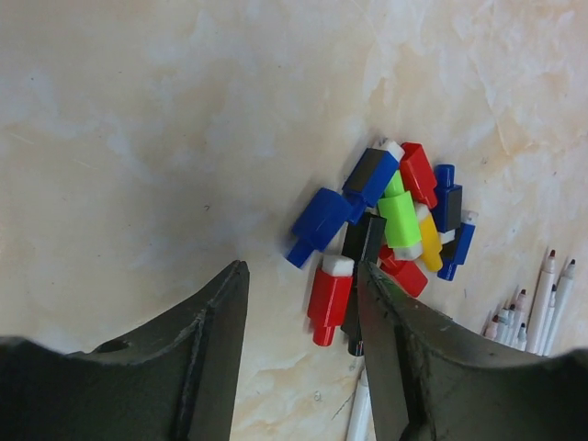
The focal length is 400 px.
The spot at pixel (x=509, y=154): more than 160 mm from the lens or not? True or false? True
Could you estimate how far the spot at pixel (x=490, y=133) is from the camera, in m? Around 0.221 m.
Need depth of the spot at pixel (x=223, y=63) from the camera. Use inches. Roughly 5.3 in from the viewpoint.
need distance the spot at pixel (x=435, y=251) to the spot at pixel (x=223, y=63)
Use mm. Straight line: 136 mm.
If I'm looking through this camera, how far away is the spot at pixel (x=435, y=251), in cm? Estimated at 20.1 cm.
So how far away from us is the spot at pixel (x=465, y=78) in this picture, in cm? Close to 19.9 cm.
